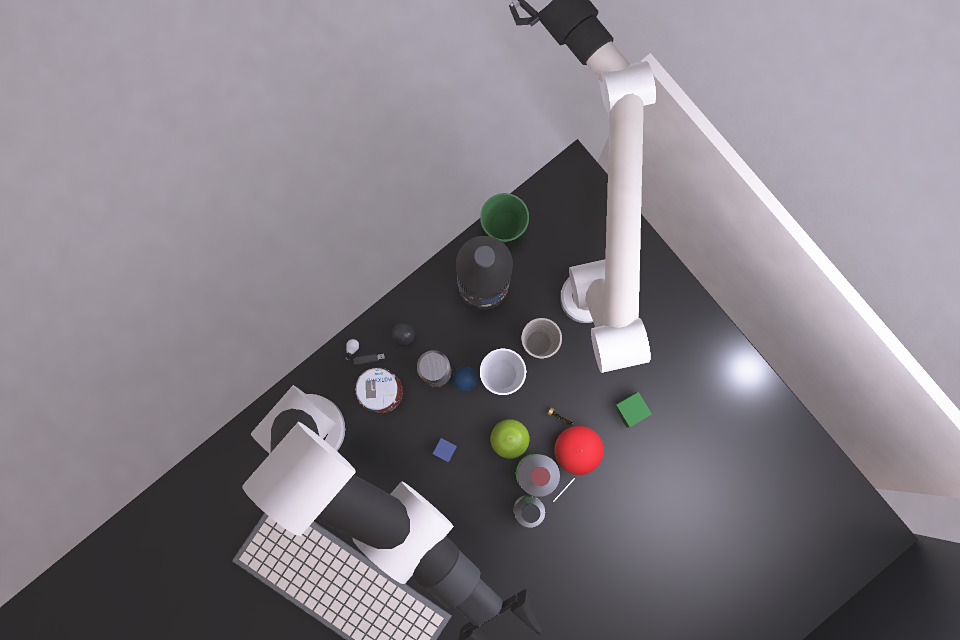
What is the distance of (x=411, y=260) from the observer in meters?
2.766

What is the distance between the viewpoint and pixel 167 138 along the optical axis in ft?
9.168

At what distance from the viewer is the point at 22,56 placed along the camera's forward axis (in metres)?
2.815

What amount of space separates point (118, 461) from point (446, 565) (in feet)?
4.724

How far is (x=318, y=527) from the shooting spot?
6.438 feet

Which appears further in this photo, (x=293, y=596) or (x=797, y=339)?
(x=797, y=339)

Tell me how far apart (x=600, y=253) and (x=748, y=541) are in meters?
0.552

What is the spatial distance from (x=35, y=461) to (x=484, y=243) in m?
1.481

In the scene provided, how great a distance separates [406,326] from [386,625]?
0.500 meters

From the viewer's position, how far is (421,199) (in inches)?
109.49

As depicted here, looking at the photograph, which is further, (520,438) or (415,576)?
(520,438)

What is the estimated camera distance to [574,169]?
6.700 ft

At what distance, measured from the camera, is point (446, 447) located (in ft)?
6.433

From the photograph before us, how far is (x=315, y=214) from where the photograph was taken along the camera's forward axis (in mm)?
2776

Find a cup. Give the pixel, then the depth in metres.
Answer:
(504, 217), 2.029 metres

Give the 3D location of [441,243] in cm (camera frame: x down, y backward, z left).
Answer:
(-18.2, -277.0, 9.2)

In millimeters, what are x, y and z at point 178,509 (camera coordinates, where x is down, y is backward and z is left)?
(322, -1978, 512)

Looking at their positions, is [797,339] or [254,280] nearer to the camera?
[797,339]
